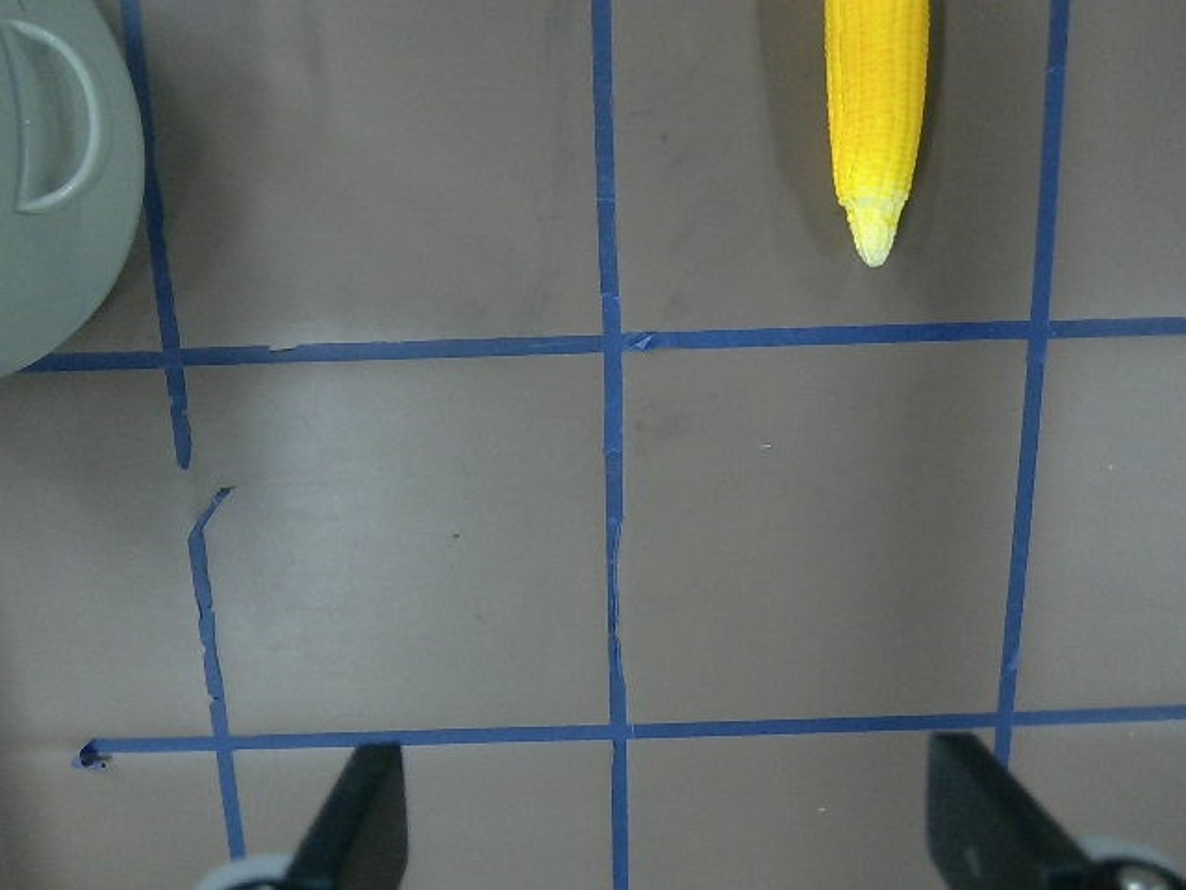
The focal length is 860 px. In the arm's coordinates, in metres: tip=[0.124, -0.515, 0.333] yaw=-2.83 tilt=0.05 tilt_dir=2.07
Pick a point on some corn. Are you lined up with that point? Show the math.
Corn: pixel (875, 38)
Spot straight below the gripper: (617, 460)
Gap right in the image ~ 0.125 m
Gap up in the image ~ 0.210 m
Image right, in the arm's axes = (cos(yaw), sin(yaw)) = (cos(-2.83), sin(-2.83)) = (-0.952, -0.307)
Image up, in the arm's axes = (-sin(yaw), cos(yaw)) = (0.307, -0.952)
Move = gap right * image right + gap up * image up = 0.125 * (-0.952, -0.307) + 0.210 * (0.307, -0.952) = (-0.055, -0.238) m
New position = tip + move = (0.124, -0.515) + (-0.055, -0.238) = (0.069, -0.753) m
Length of the move = sqrt((-0.055)**2 + (-0.238)**2) = 0.244 m
Lined up (within 0.02 m)? 0.244 >= 0.02, so no
